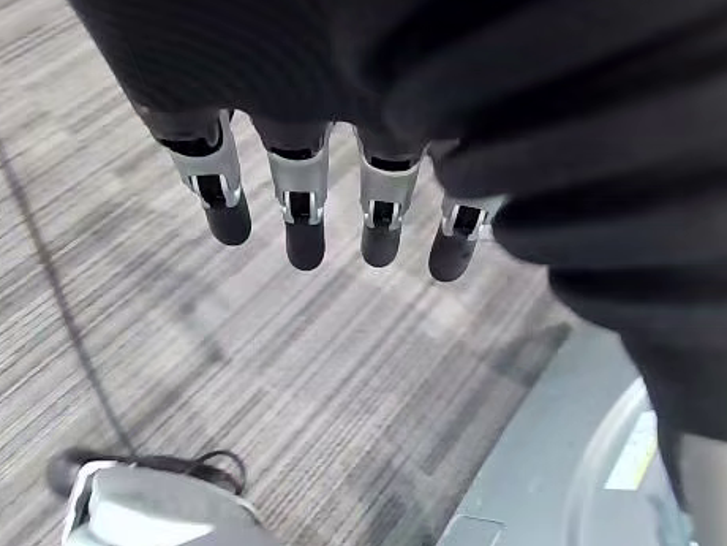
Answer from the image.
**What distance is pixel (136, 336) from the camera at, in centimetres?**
Close to 53.8 cm.

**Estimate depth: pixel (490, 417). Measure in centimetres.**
Depth: 57.9 cm.

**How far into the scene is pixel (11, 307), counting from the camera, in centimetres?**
Maybe 53.2 cm.

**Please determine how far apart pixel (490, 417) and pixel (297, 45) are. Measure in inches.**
It comes to 22.6 in.

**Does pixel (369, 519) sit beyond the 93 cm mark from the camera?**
No.

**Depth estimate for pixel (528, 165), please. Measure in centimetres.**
It's about 6.3 cm away.

